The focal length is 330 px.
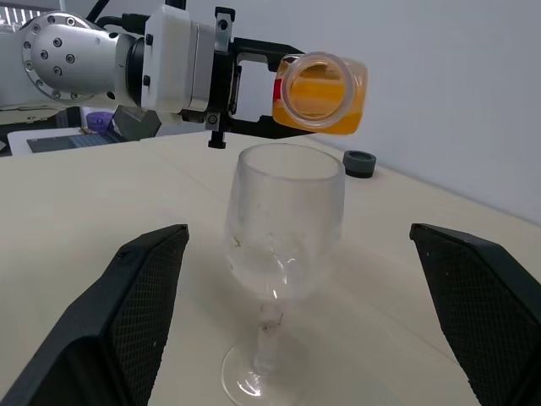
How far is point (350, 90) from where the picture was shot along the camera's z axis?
0.18 metres

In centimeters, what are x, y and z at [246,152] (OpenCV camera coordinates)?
(-1.0, -2.9, 19.1)

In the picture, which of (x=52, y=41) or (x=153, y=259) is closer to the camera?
(x=153, y=259)

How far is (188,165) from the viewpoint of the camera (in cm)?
62.7

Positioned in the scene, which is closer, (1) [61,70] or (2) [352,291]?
(1) [61,70]

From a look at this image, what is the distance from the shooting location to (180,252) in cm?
9.8

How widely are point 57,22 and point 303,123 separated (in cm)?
18.1

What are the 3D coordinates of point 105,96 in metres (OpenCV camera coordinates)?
(-0.113, -0.076, 0.237)

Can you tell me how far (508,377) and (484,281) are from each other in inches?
0.72

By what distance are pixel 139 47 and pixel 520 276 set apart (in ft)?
0.77

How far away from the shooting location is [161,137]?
2.490 feet

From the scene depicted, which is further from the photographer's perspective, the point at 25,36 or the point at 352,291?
the point at 352,291

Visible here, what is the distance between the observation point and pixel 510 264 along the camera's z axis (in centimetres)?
7.0

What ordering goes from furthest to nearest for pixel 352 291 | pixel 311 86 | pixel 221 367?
pixel 352 291, pixel 221 367, pixel 311 86

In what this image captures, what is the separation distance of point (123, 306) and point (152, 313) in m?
0.01

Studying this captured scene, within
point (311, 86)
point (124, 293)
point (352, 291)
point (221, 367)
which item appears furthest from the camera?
point (352, 291)

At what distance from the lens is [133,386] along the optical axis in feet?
0.21

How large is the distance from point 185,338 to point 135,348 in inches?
9.37

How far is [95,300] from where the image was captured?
0.205 ft

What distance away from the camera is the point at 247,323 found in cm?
30.5

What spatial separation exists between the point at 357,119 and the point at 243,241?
0.10m

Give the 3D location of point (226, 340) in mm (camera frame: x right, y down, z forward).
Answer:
(-31, 119, 286)

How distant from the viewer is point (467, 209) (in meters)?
0.59
